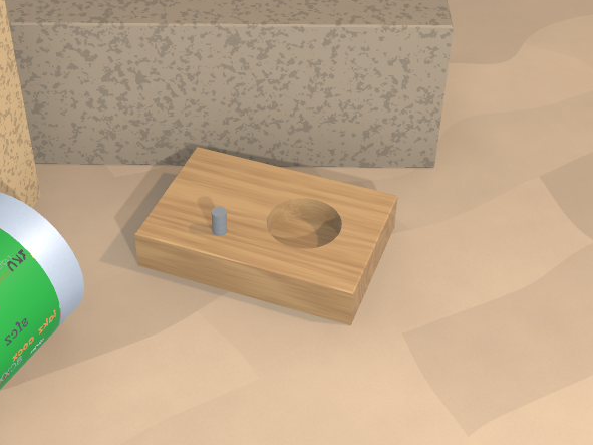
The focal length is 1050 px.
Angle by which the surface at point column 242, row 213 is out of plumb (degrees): 90°
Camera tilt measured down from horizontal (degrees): 42°
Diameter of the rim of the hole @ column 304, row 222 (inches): 1.2 inches
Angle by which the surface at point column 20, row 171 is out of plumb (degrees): 0°
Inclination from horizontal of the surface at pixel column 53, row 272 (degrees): 65°
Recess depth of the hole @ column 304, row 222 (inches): 0.4 inches
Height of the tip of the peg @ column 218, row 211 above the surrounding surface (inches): 0.4 inches
